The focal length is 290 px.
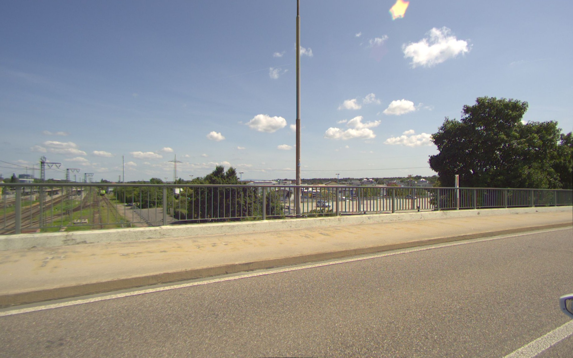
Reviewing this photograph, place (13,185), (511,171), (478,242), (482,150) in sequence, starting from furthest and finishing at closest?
(482,150) > (511,171) > (478,242) > (13,185)

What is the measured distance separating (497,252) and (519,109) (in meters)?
20.4

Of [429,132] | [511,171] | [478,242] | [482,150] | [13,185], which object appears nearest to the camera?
[13,185]

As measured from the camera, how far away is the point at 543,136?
20596 mm

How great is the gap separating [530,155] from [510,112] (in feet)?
11.3

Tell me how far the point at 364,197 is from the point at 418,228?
210cm

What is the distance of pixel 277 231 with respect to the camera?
7.44 metres

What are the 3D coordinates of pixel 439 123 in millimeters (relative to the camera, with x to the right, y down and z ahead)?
(12801, -4697, 25021)

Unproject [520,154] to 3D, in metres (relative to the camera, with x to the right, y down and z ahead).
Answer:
(17.33, -1.87, 21.93)

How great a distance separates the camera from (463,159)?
22.9m

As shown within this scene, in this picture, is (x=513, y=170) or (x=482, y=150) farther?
(x=482, y=150)

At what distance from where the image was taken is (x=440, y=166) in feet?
78.4

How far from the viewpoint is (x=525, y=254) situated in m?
6.13

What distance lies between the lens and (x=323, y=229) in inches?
305

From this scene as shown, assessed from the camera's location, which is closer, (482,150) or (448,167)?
(482,150)

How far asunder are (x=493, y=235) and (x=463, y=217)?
253 cm

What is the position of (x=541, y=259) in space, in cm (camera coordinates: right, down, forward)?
(491, 146, 569)

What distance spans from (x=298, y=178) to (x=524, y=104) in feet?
71.6

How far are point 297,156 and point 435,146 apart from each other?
2317 centimetres

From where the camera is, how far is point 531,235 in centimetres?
819

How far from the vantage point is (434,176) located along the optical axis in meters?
27.1

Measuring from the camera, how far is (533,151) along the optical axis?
21649 millimetres

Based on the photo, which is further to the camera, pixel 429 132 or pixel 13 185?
pixel 429 132
